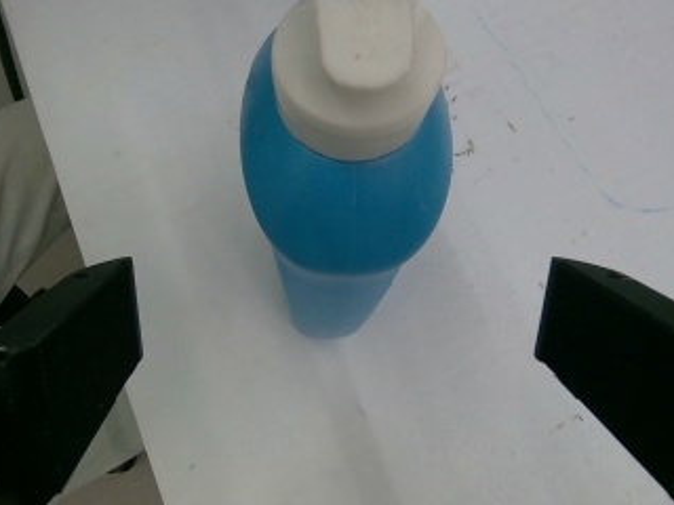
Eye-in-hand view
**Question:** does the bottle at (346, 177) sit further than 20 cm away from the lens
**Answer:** no

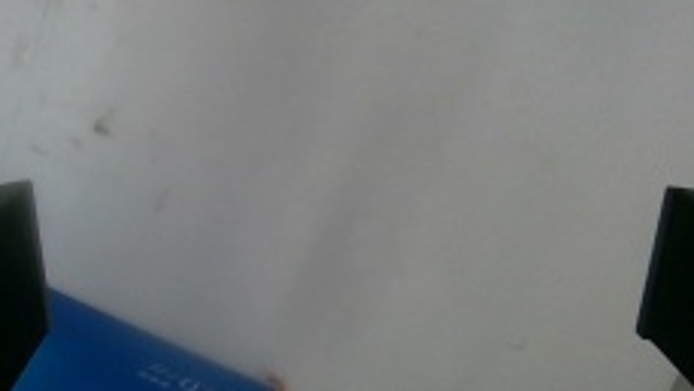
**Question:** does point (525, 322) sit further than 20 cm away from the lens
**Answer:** yes

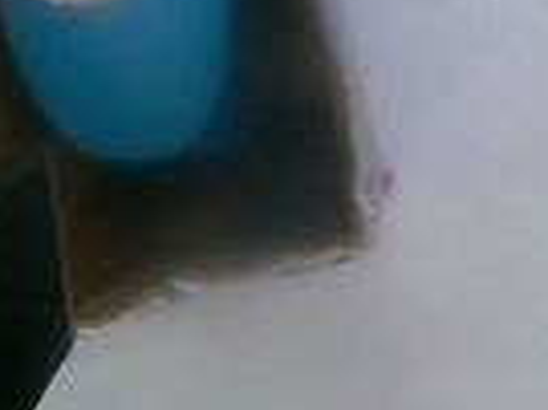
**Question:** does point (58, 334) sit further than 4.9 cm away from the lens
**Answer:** yes

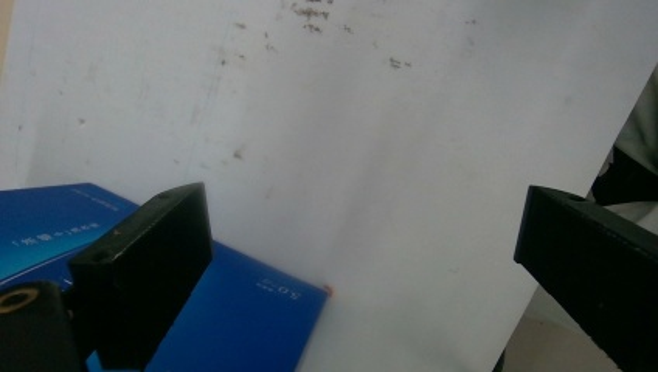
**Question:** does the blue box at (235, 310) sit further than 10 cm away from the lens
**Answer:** yes

